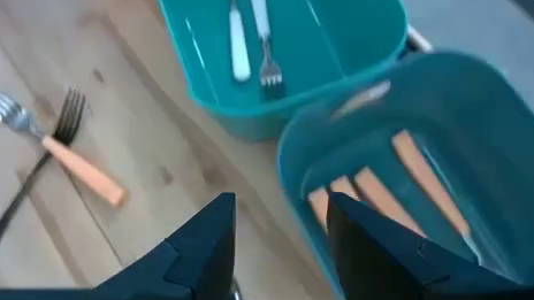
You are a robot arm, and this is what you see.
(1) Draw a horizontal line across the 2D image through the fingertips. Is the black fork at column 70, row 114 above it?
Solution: yes
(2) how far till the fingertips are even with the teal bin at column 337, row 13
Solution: 313 mm
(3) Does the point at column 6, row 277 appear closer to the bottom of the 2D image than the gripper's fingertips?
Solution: yes
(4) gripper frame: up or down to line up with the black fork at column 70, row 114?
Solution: down
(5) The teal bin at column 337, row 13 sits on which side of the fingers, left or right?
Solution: right
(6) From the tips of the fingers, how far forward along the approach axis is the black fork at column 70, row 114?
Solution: 294 mm
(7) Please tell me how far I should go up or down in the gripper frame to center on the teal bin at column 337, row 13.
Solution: 52 mm up
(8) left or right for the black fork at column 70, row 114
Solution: left
